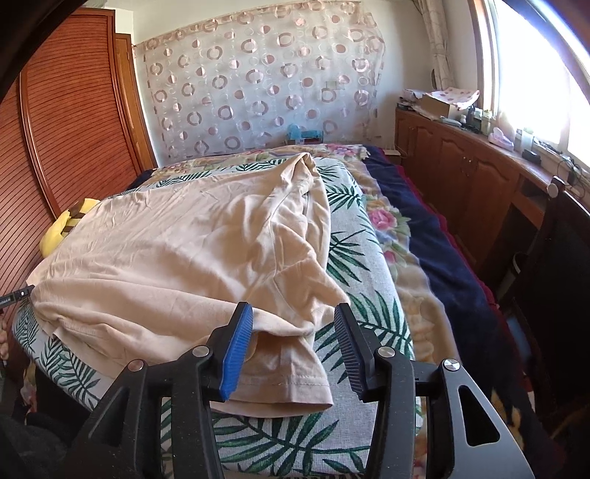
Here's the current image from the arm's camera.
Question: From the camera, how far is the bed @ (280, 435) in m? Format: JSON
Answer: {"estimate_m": 0.11}

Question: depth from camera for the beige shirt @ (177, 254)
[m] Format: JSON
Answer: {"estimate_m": 0.24}

